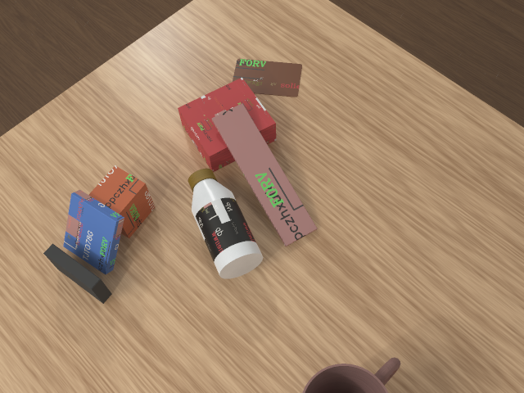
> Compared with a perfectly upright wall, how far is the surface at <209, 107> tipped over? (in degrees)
90 deg
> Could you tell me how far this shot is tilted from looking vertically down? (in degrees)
29 deg
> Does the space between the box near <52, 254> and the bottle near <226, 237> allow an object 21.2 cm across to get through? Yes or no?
No
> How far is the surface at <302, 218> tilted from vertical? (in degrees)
74 deg
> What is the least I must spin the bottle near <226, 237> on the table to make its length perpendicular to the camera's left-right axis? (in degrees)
20 deg
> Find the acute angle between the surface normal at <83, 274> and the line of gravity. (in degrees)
0 deg
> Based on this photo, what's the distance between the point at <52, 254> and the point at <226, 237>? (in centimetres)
17.8 cm
